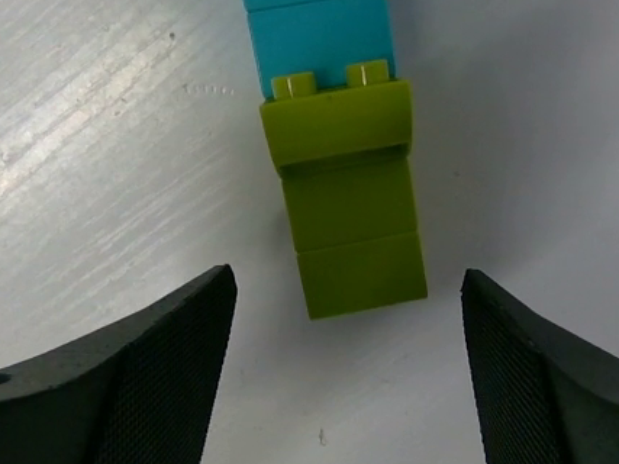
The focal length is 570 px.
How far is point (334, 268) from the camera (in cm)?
14.5
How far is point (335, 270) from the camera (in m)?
0.145
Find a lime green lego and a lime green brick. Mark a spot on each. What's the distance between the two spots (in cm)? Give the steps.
Lime green lego: at (338, 142), depth: about 12.8 cm
Lime green brick: at (377, 273), depth: about 14.7 cm
Gap in the image plane: about 3.3 cm
Depth gap = 14.7 - 12.8 = 1.9 cm
Total distance = sqrt(gap in the image plane^2 + depth gap^2) = sqrt(3.3^2 + 1.9^2) = 3.8 cm
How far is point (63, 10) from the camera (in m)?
0.148
